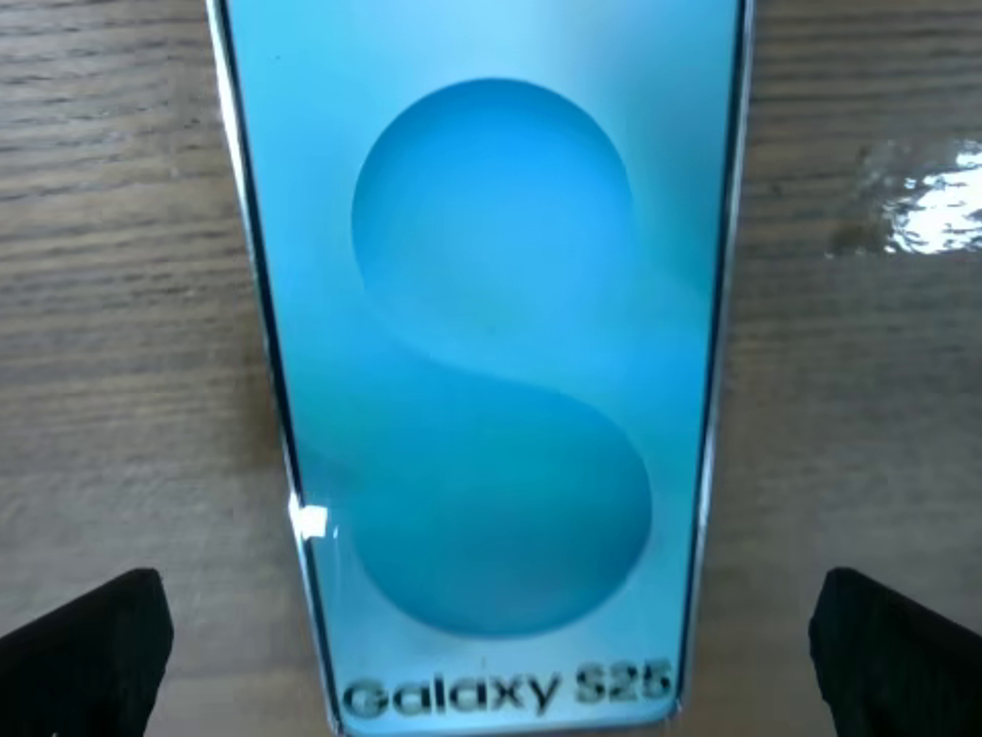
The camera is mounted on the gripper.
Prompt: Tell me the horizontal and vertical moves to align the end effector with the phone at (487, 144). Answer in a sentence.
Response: Lining the jaws up with the phone requires a translation of 0.0 cm to the left and 6.0 cm up.

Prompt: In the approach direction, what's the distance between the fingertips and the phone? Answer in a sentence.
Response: Along the tool axis, the phone sits beyond the tool tip by 2.6 cm.

